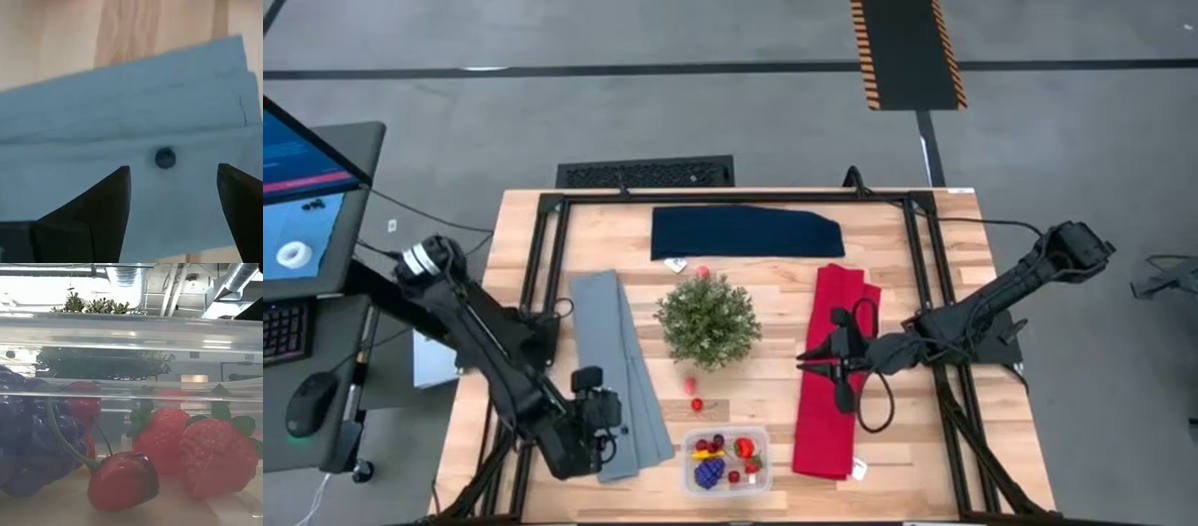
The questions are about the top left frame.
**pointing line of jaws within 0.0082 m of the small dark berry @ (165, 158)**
No

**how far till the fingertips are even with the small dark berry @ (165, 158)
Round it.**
About 6 cm, forward only.

